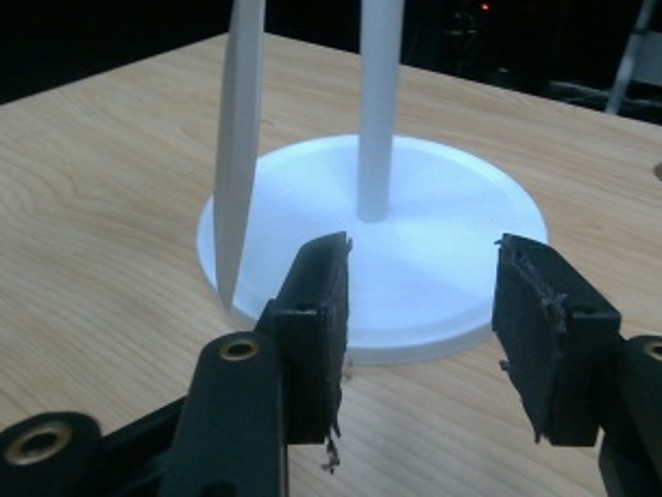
Operator: Depth reading at the spot at pixel column 125, row 90?
Robot: ~491 mm.
Operator: For the log: distance between the spot at pixel column 125, row 90 and the spot at pixel column 375, row 53?
Robot: ~354 mm.
Operator: What depth does the camera see the spot at pixel column 399, row 127 at?
Robot: ~410 mm.
Operator: How far back from the lens is the spot at pixel column 35, row 123?
Robot: ~437 mm.
Operator: How far away does the spot at pixel column 81, row 99 sit from the point where this was shot?
Robot: ~477 mm.
Operator: Distance of the spot at pixel column 127, row 406 from the lens?
Robot: ~212 mm.
Operator: Can you tell if the spot at pixel column 353, row 461 is closer to the camera than the spot at pixel column 375, row 53?
Robot: Yes.
